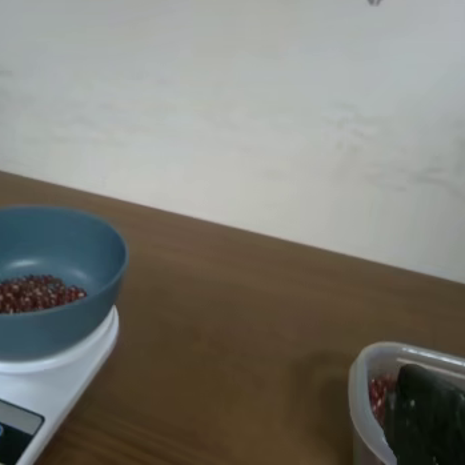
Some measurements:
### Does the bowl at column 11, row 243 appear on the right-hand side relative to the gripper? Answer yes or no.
No.

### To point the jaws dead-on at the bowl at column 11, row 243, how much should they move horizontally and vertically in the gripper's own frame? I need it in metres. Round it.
Left by 0.18 m / down by 0.12 m.

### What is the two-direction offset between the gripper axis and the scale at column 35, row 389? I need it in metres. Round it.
Left by 0.12 m / down by 0.18 m.

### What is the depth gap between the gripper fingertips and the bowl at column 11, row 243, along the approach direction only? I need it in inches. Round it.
12 in.

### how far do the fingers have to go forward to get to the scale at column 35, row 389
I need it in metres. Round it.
0.17 m.

